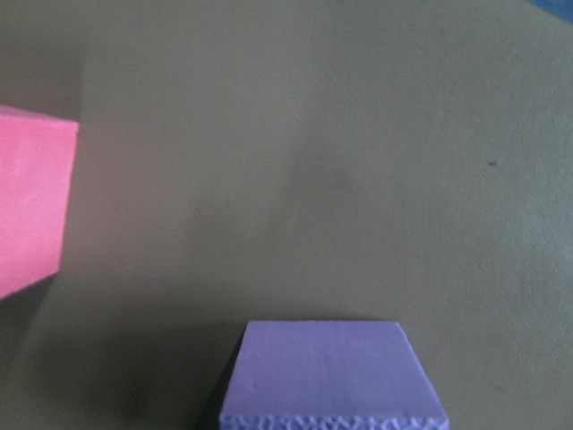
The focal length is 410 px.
Where along the depth axis is the surface at (456, 167), counting from the camera? -> Roughly 6.7 inches from the viewpoint.
Which is nearer to us in this shot, the surface at (175, 288) or the surface at (260, 409)? -> It's the surface at (260, 409).
Tell me the distance from the viewpoint to the surface at (84, 372). -> 7.7 inches from the camera.
What's the depth of the surface at (410, 236) in this frame? -> Its depth is about 7.0 inches.
Depth to the surface at (29, 368), please. -> Close to 7.8 inches.
What's the camera depth reading for the surface at (303, 92)? -> Approximately 6.7 inches.
